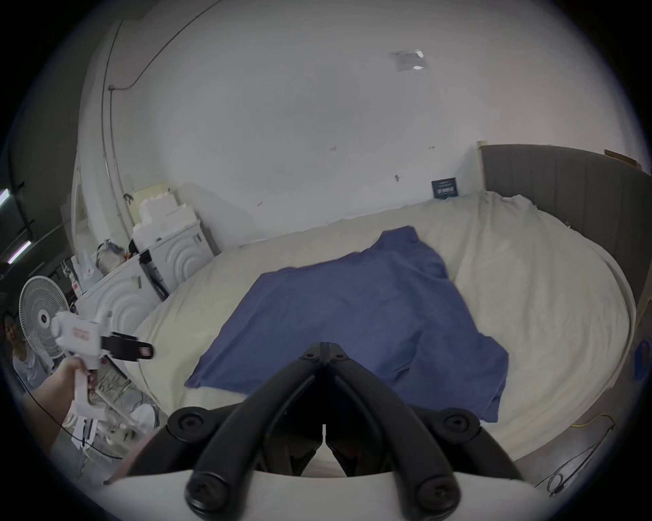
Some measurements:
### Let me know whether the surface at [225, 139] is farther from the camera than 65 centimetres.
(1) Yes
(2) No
(1)

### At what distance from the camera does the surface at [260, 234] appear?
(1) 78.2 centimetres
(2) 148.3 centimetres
(2)

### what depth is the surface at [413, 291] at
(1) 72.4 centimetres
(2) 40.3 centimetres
(2)

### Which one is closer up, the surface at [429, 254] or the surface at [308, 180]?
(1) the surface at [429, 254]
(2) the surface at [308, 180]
(1)

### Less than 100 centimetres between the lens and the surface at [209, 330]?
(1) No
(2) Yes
(2)

